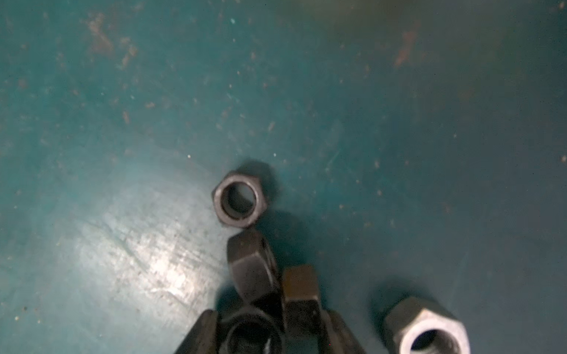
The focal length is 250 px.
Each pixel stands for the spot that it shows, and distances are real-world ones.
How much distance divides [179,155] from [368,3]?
8.7cm

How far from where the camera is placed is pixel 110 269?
0.302ft

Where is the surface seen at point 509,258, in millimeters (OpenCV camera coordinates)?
(82, 28, 99)

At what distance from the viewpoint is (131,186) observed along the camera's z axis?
3.64 inches

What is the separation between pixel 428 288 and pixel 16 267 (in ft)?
0.533

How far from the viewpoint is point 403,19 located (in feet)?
0.317

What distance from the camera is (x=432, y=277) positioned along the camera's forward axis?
0.320ft

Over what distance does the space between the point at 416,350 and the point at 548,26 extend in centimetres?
12.0

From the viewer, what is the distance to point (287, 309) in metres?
0.079

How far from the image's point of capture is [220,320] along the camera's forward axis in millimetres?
86

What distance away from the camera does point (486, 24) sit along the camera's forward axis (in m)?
0.098

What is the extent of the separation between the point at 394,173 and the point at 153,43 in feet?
0.335

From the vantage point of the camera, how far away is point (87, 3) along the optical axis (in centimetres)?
9.1

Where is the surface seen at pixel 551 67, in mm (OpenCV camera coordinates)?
(95, -36, 99)

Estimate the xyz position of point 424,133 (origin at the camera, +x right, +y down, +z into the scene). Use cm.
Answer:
(5.1, -1.5, 9.7)

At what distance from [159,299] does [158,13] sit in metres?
0.104

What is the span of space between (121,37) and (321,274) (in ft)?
0.376

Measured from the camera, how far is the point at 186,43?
3.67 inches
